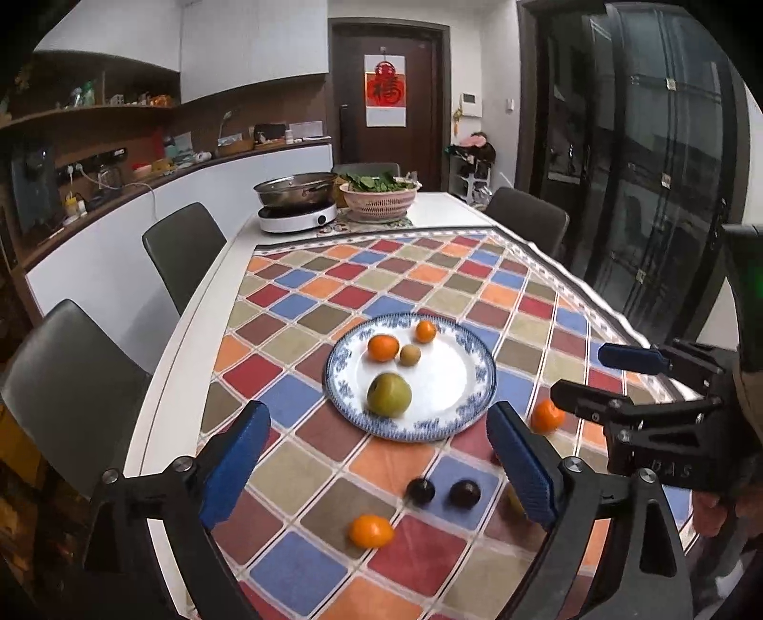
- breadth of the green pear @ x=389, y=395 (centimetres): 4.7
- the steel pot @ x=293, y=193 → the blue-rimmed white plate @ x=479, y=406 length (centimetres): 71.4
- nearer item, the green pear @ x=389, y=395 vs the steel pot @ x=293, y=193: green pear
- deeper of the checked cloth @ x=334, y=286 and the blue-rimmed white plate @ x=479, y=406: checked cloth
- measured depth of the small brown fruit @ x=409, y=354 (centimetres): 37.2
